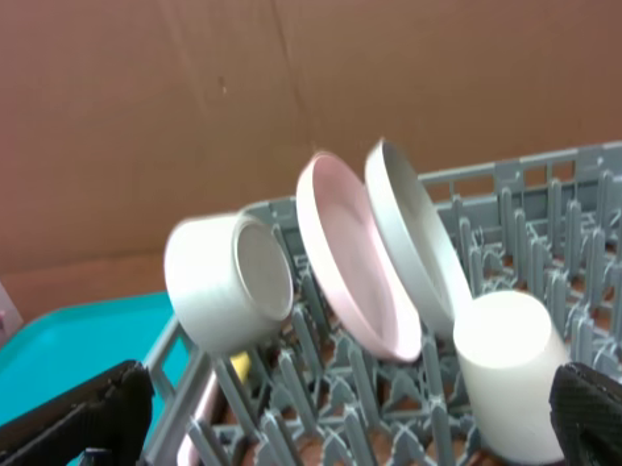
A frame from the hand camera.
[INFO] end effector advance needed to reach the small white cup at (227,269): 18.7 cm
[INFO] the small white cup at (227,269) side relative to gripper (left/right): Left
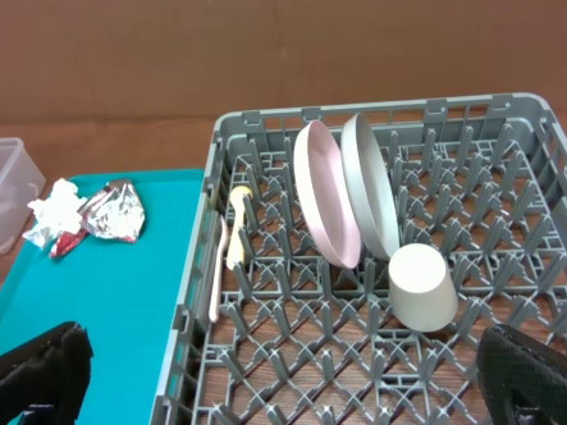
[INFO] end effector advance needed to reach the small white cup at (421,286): 26.8 cm
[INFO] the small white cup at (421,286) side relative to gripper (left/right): Right
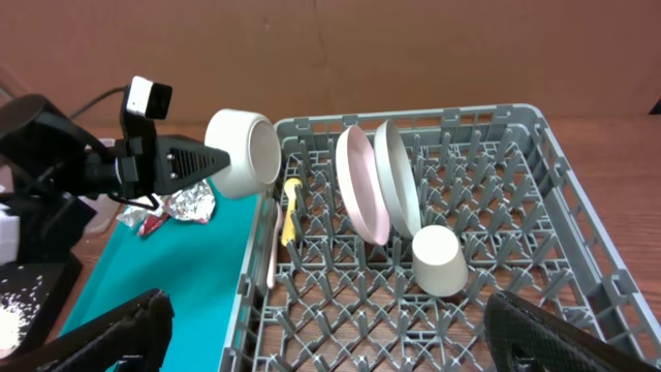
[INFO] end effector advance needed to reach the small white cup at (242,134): 31.0 cm
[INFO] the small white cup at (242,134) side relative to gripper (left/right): Left
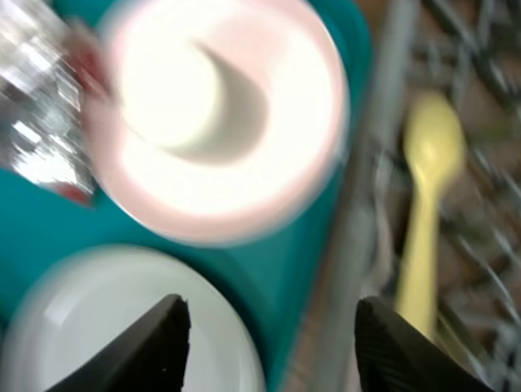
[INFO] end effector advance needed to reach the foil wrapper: 17.3 cm
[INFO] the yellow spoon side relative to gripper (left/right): Right
